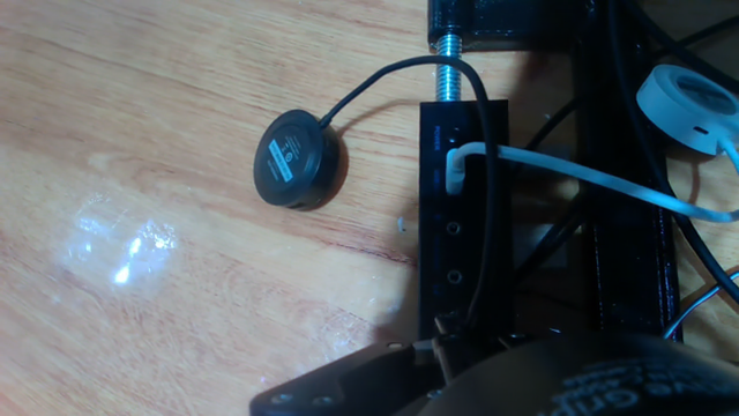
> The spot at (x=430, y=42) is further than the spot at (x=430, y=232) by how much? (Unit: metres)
about 0.094 m
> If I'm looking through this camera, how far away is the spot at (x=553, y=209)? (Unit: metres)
about 0.313 m
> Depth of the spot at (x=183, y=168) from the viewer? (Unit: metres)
about 0.355 m
